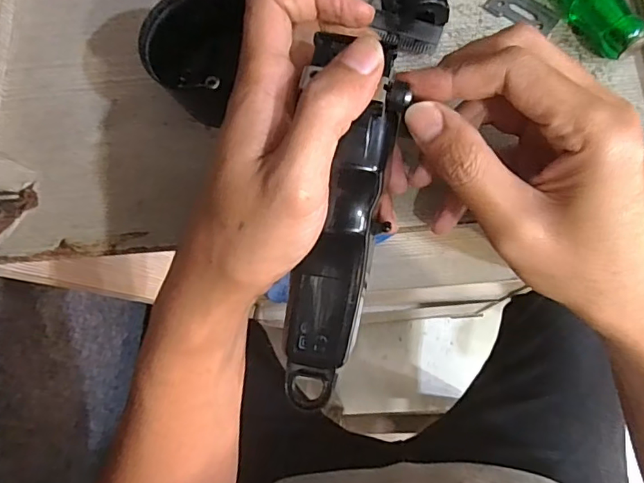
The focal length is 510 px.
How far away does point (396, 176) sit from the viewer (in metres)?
0.24

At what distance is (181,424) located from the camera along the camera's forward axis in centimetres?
27.8

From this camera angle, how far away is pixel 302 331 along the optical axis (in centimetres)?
25.1

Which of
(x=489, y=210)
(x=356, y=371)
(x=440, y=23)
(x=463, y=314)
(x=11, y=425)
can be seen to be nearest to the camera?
(x=489, y=210)

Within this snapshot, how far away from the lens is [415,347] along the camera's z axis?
43.26 inches

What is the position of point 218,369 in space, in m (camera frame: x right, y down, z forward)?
(-0.050, 0.063, 0.270)

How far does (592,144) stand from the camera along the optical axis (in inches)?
6.78

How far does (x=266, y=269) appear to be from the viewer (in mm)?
211

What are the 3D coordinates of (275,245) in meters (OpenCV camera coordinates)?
(-0.017, 0.001, 0.205)

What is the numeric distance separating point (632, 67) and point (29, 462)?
0.57 metres

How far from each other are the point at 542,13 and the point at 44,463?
0.56m

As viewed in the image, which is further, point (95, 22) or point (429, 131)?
point (95, 22)

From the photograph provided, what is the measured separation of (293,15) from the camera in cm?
21.7

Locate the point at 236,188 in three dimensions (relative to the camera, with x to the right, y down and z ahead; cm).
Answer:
(-3.2, -2.2, 20.4)

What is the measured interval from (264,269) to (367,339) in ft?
3.06

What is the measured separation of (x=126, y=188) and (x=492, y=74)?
0.21 meters

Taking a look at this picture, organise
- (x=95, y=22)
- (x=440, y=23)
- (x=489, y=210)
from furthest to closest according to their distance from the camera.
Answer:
(x=95, y=22)
(x=440, y=23)
(x=489, y=210)

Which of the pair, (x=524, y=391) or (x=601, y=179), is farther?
(x=524, y=391)

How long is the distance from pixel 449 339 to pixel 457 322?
1.60 inches

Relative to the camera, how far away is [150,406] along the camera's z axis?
10.51 inches

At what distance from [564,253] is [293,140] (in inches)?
4.56

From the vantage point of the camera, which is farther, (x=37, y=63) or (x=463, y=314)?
(x=463, y=314)

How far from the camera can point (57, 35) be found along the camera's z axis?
0.32 m
